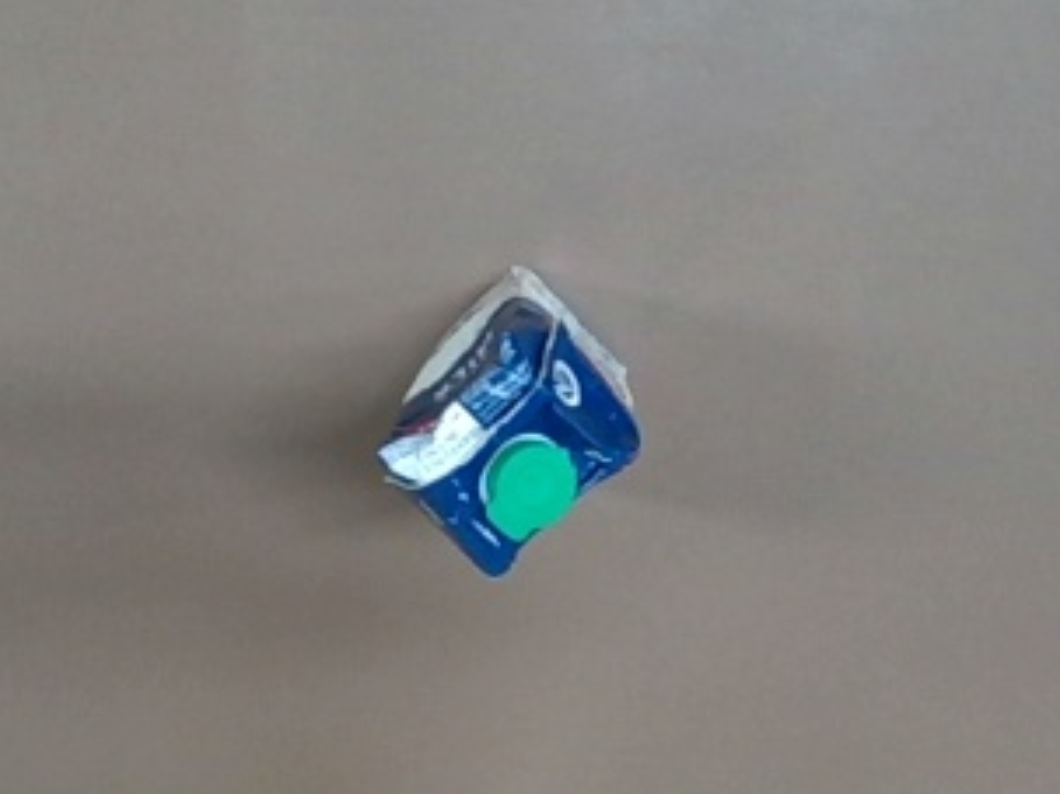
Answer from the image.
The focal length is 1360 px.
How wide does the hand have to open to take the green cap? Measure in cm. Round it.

It measures about 3 cm.

